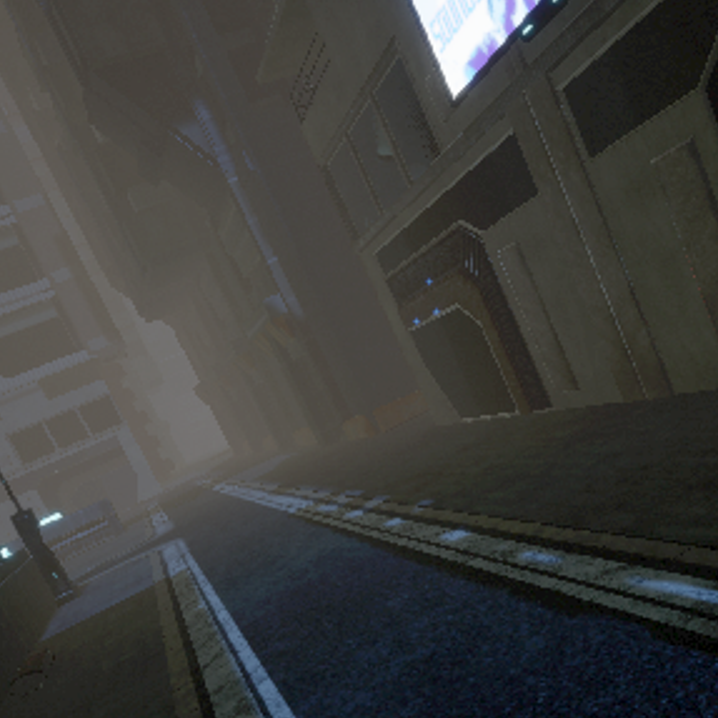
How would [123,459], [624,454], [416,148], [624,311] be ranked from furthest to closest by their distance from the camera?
1. [123,459]
2. [416,148]
3. [624,311]
4. [624,454]

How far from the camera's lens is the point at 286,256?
111ft

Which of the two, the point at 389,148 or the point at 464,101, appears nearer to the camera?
the point at 464,101

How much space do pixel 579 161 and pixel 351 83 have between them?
924cm

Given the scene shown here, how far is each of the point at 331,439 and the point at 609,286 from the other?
24.6 metres

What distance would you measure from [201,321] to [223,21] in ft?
97.1

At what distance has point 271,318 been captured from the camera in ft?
116

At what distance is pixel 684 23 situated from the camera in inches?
440

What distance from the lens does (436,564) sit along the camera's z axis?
10715 millimetres

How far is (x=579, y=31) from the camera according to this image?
509 inches

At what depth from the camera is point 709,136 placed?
11293mm

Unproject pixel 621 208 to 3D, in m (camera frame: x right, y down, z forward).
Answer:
(4.55, -2.54, 13.65)

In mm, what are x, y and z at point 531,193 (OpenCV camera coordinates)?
(3525, -3231, 16227)

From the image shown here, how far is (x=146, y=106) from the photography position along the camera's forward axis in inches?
1392

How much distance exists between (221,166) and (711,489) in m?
29.9

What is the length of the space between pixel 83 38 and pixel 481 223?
73.4ft

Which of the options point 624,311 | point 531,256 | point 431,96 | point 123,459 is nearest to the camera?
point 624,311

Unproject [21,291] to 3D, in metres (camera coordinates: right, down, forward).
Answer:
(-25.20, -4.57, 67.86)

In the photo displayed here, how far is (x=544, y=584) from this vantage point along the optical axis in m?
8.07

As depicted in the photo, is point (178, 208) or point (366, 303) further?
point (178, 208)

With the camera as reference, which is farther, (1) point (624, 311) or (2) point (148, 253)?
(2) point (148, 253)

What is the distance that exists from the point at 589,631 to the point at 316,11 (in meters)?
19.2

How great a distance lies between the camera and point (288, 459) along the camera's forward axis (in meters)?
41.6
